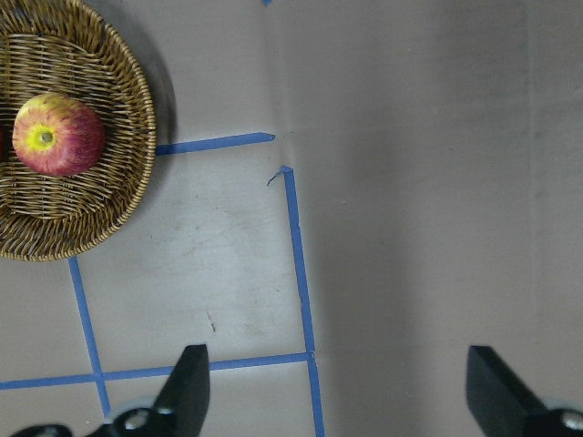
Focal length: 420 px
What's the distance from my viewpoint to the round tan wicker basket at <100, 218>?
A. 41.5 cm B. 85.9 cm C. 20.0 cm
A. 41.5 cm
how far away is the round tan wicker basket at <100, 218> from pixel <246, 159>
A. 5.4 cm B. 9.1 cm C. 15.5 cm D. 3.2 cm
C. 15.5 cm
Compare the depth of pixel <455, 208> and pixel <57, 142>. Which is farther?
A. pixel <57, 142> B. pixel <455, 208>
B. pixel <455, 208>
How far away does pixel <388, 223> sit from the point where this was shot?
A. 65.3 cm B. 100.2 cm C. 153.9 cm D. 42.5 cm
D. 42.5 cm
